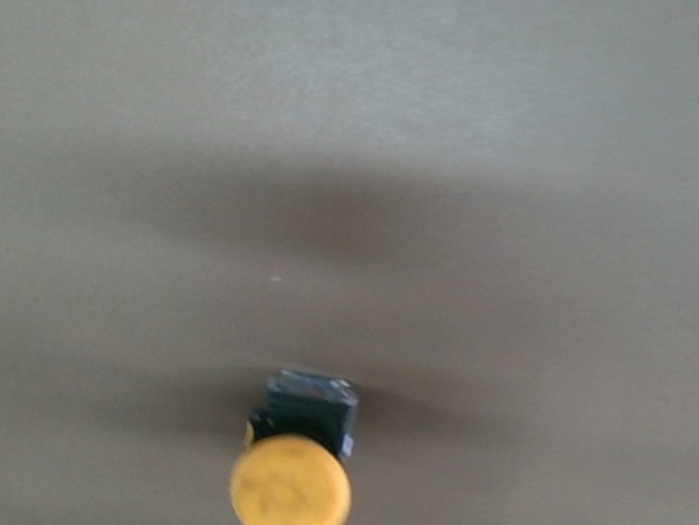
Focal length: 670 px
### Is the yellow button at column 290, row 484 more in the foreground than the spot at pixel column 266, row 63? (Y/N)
Y

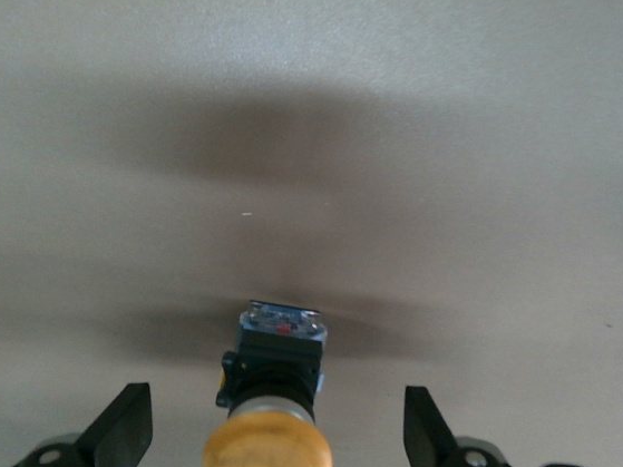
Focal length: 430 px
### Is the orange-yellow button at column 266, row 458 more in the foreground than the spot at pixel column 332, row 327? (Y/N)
Y

